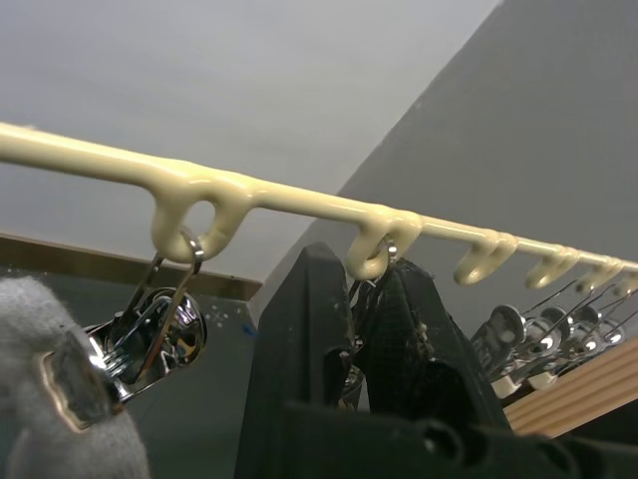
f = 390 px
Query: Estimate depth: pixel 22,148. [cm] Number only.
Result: 6.0
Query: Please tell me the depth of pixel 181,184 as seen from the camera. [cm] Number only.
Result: 6.9
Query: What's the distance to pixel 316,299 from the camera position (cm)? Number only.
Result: 7.3
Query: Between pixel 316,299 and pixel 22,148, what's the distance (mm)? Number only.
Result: 54
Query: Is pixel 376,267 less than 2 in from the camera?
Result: no
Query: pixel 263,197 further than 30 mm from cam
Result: yes
